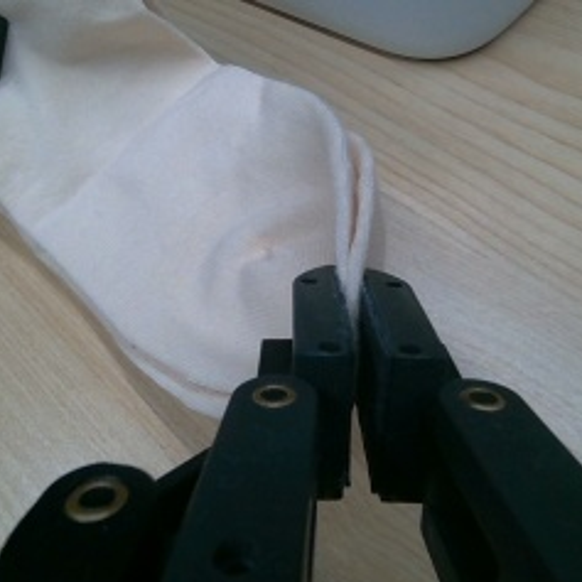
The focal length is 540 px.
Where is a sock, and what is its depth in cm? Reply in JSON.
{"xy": [175, 175], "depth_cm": 15.4}
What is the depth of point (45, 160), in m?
0.164
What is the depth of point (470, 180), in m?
0.152
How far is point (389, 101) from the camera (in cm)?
17.3
